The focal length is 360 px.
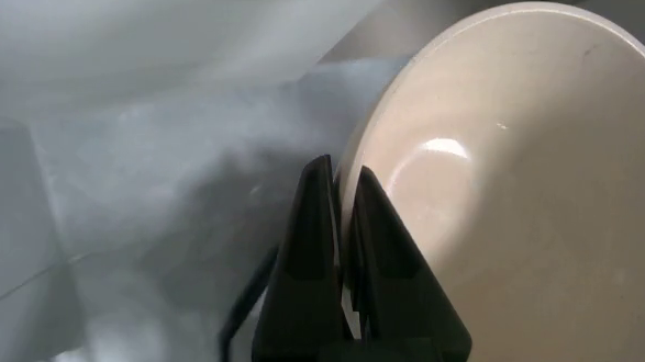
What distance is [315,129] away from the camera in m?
0.701

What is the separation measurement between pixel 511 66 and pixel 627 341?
110 millimetres

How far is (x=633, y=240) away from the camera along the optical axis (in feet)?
0.464

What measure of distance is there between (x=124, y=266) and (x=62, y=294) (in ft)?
0.318

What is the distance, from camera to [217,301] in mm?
670

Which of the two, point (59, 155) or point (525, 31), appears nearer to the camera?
point (525, 31)

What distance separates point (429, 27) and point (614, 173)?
0.521 m

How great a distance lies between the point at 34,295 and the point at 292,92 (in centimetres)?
51.2

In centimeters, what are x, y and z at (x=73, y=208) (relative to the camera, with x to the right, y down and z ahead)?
(-40.7, 4.6, 56.8)

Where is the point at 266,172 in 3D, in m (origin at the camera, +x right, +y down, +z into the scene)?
(-0.106, -0.015, 0.676)

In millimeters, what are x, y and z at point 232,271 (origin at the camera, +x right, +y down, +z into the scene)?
(-172, 172, 673)

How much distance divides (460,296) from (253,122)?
55.7cm

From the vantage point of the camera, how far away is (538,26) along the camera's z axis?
12.0 centimetres

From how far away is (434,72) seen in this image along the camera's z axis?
0.131 m

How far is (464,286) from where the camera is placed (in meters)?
0.158

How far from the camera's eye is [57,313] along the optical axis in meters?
0.515

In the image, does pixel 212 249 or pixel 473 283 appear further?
pixel 212 249

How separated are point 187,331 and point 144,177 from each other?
11.83 inches

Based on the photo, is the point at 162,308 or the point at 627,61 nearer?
the point at 627,61

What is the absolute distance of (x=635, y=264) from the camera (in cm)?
14.0

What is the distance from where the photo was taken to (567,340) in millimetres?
142
